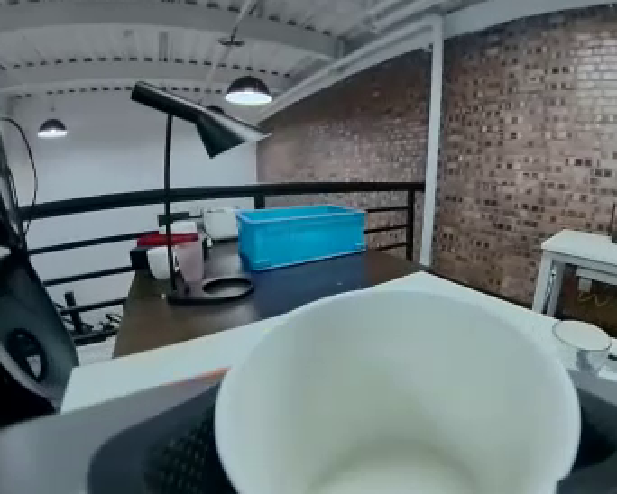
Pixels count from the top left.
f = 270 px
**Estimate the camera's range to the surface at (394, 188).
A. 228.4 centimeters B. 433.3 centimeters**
A

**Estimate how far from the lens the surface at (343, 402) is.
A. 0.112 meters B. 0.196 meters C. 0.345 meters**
A

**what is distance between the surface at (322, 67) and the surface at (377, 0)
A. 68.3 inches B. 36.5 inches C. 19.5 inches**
A

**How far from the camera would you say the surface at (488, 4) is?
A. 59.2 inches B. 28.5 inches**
A

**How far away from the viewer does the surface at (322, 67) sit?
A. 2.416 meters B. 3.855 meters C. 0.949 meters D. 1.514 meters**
B

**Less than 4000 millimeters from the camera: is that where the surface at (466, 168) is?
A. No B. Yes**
B

